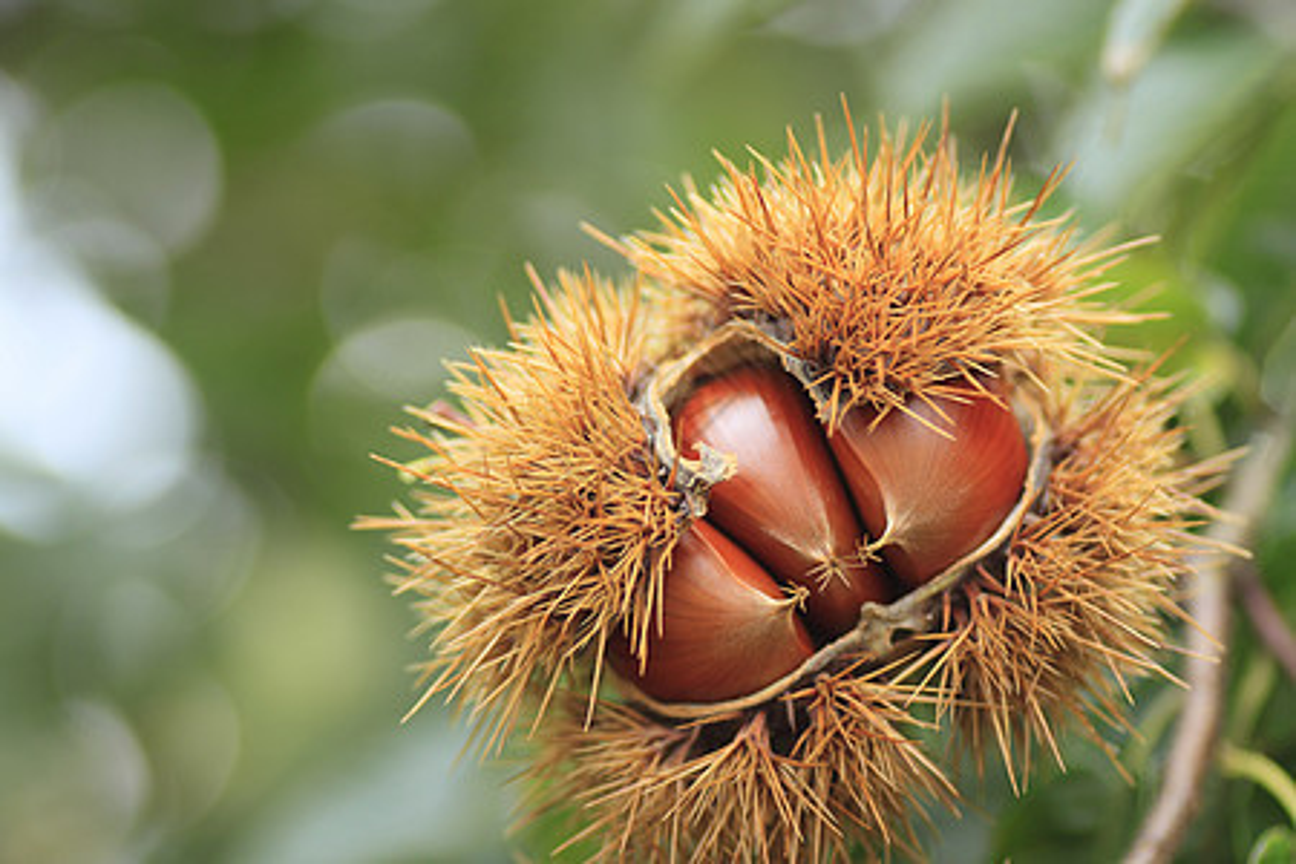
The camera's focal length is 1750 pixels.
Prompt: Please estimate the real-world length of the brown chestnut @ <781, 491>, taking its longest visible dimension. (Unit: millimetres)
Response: around 28 mm

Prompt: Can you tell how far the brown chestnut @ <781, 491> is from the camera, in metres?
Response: around 0.174 m

